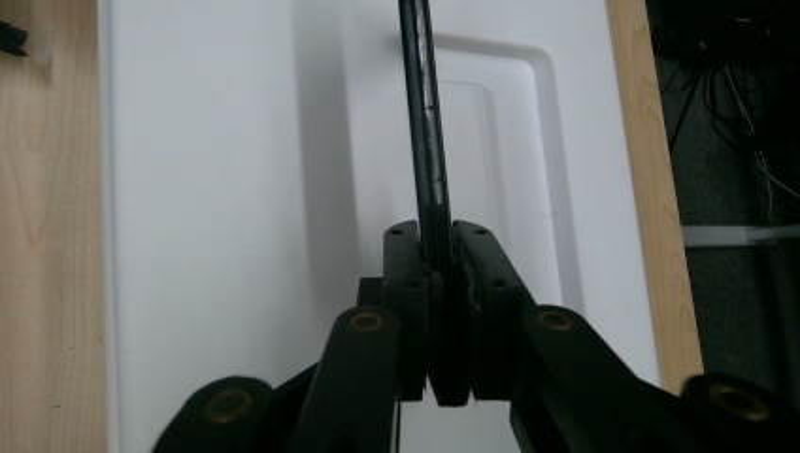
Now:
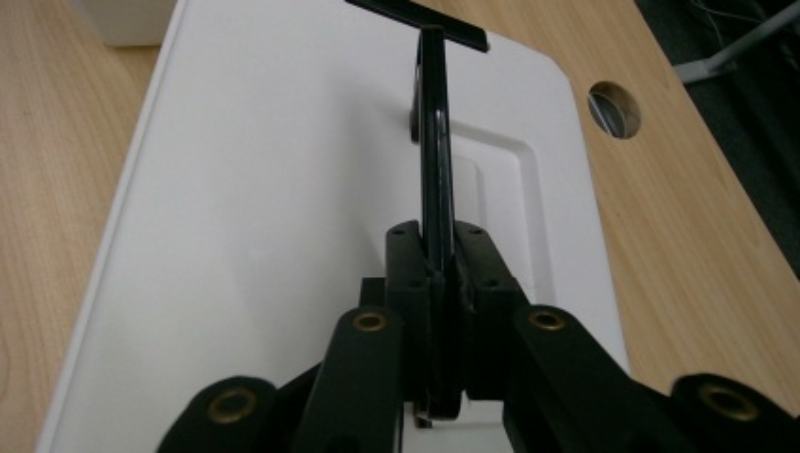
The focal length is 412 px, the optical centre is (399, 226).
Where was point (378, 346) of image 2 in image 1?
on the gripper
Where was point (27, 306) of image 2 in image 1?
out of view
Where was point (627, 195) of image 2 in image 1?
out of view
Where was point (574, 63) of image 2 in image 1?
hidden
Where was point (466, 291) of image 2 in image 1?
on the gripper
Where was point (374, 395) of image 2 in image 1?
on the gripper
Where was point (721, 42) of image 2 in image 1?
[770, 211]
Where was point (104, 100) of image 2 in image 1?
out of view
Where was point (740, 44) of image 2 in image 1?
[787, 231]
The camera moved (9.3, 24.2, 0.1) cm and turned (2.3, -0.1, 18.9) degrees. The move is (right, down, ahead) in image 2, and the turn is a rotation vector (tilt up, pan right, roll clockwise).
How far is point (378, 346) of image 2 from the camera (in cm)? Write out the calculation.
In image 1: it moves with the camera, so can't triangulate
Depth by eye ≈ 6.4 cm
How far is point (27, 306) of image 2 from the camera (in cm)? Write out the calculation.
In image 1: out of view, so can't triangulate
Depth by eye ≈ 18.0 cm
